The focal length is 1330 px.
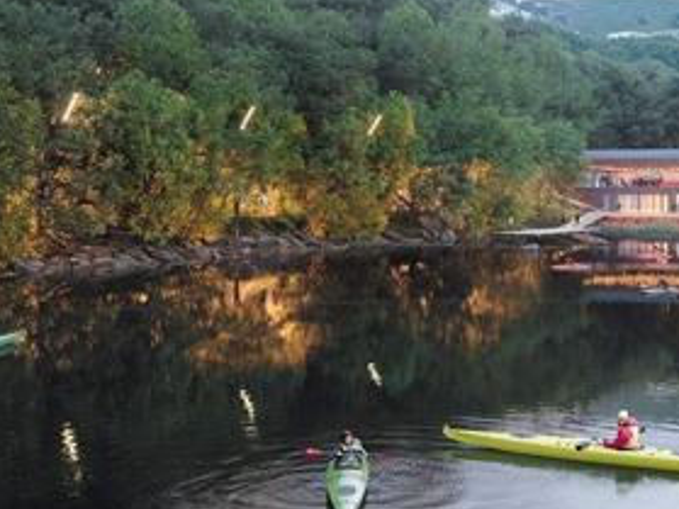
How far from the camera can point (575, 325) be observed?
58.5 m

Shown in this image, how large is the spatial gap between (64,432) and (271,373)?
1004 centimetres

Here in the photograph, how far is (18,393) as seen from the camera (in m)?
42.1

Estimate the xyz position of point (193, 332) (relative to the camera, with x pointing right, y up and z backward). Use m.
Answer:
(-5.94, -3.19, -55.31)

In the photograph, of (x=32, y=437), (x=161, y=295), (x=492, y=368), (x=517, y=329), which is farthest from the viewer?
(x=161, y=295)

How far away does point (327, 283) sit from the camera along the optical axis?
76086 mm

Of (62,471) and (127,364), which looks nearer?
(62,471)

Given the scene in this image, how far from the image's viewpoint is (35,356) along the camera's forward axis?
1920 inches

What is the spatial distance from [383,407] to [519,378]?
22.2 feet

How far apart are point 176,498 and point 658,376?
2088 cm

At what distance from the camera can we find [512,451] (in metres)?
33.1

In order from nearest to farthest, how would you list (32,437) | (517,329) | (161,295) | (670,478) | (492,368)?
(670,478) → (32,437) → (492,368) → (517,329) → (161,295)

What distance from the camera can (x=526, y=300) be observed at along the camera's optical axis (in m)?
68.2

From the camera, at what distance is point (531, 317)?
6090 cm

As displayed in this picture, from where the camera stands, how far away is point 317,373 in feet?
149

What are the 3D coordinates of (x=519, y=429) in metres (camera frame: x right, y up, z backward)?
(4.93, -4.80, -36.17)

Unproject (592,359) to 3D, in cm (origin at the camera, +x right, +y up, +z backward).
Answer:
(931, -386, -4840)

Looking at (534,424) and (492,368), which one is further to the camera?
(492,368)

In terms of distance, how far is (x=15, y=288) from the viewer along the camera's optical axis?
70795 millimetres

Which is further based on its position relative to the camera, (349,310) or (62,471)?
(349,310)

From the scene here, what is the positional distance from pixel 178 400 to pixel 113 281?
3702 cm

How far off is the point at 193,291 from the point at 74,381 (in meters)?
28.1

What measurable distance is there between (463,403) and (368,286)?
35.1 meters
